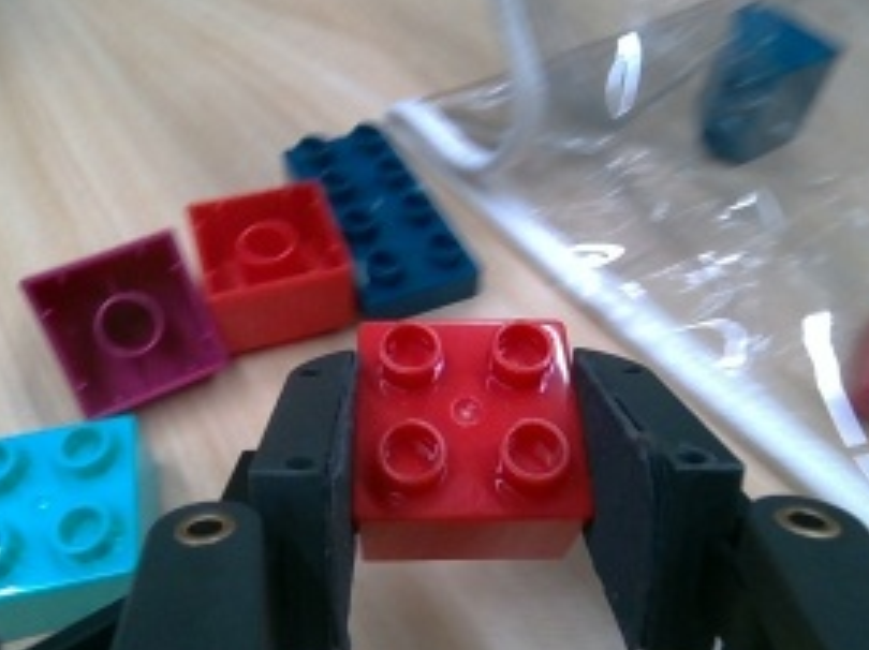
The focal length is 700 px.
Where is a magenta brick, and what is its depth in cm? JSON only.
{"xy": [127, 320], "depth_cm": 14.9}
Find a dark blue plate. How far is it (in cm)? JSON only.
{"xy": [381, 217], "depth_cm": 18.2}
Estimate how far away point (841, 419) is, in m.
0.159
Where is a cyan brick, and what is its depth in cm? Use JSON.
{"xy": [40, 513], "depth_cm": 12.2}
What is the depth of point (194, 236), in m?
0.157
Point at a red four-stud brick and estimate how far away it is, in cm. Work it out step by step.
Position in the image: (468, 432)
Opposite edges: (471, 323), (471, 558)
Apparent size = 558 − 323 = 235 px
Actual size ≈ 3.5 cm
Distance = focal length × actual size / apparent size = 700 × 3.5 / 235 = 10.4 cm
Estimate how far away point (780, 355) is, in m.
0.169
